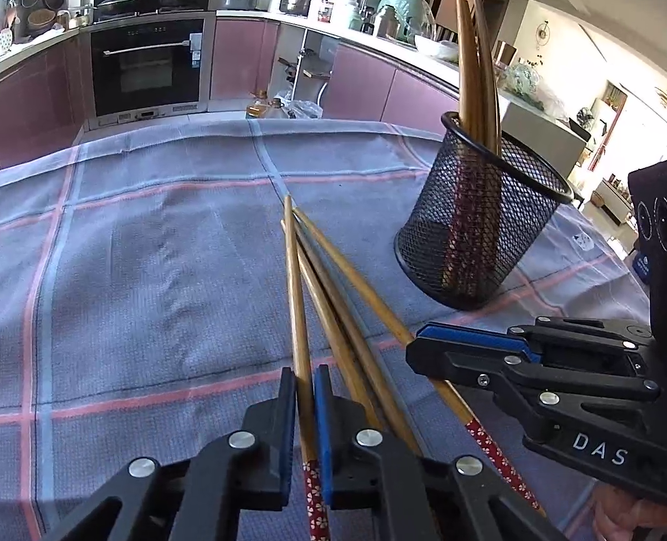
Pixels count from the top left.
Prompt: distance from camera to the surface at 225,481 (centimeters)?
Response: about 5.7 centimeters

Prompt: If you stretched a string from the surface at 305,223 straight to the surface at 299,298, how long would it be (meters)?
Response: about 0.068 meters

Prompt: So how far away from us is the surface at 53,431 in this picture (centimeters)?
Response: about 8.3 centimeters

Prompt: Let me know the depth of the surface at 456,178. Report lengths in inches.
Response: about 6.2 inches

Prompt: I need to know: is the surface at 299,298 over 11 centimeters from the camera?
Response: yes

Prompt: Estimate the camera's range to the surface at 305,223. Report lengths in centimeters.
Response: about 20.9 centimeters

